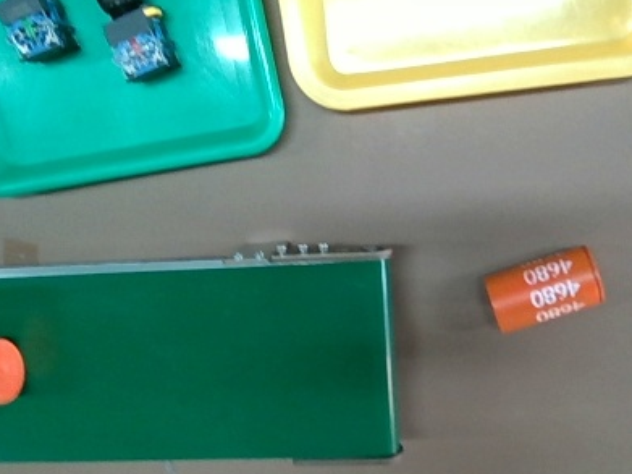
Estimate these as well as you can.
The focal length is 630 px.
(1) Would a ruler show the orange cylinder located at <535, 292> as wider than 0.93 inches?
[A] No
[B] Yes
Solution: [B] Yes
(2) What does the orange cylinder located at <535, 292> measure lengthwise?
[A] 20.2 inches
[B] 5.8 inches
[C] 3.1 inches
[D] 10.9 inches
Solution: [C] 3.1 inches
(3) I want to know how far the green tray located at <55, 125> is from the camera.
[A] 35.3 inches
[B] 18.7 inches
[C] 66.5 inches
[D] 9.9 inches
Solution: [B] 18.7 inches
